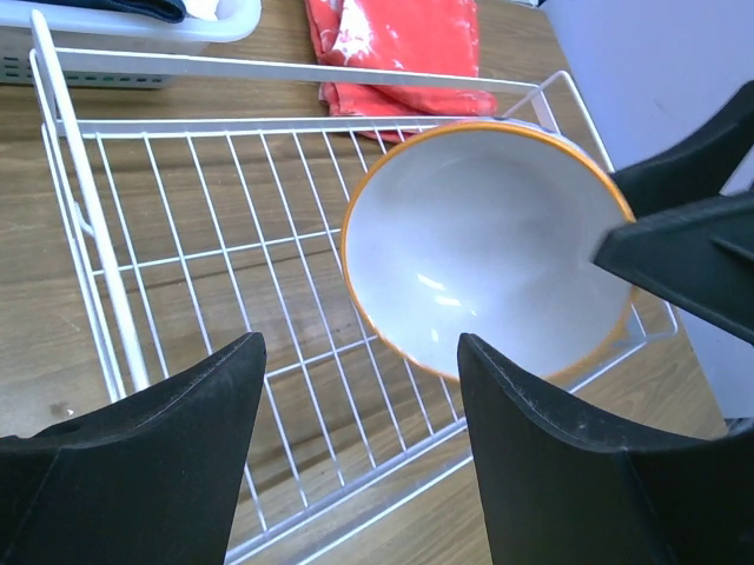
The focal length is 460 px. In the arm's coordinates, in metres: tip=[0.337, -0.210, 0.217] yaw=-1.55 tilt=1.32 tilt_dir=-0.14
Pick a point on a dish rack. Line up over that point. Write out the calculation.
Dish rack: pixel (349, 418)
Spot straight below the gripper: (216, 416)
Error right in the image ≈ 0.100 m
Error up in the image ≈ 0.006 m
Image right, in the arm's axes = (cos(yaw), sin(yaw)) = (cos(-1.55), sin(-1.55)) = (0.021, -1.000)
Image up, in the arm's axes = (-sin(yaw), cos(yaw)) = (1.000, 0.021)
Move = error right * image right + error up * image up = 0.100 * (0.021, -1.000) + 0.006 * (1.000, 0.021) = (0.008, -0.100) m
Goal = tip + move = (0.337, -0.210) + (0.008, -0.100) = (0.345, -0.310) m
Length of the move = sqrt(0.008^2 + (-0.100)^2) = 0.100 m
Lined up before moving (within 0.02 m)? 0.100 >= 0.02, so no
